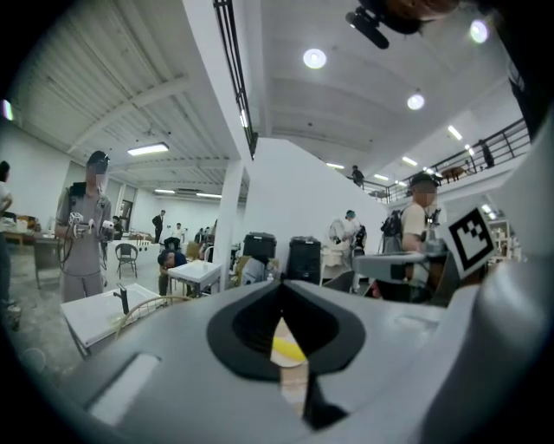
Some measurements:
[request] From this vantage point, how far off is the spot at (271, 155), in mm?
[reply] The depth is 3230 millimetres.
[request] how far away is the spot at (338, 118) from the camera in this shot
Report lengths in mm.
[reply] Close to 4313 millimetres.
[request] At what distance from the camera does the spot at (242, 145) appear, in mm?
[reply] Somewhere near 2098 millimetres.
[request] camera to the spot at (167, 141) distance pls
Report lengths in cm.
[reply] 187.5 centimetres.
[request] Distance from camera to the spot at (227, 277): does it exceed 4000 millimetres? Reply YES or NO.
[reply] NO
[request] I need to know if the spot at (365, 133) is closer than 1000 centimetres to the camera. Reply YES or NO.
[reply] YES
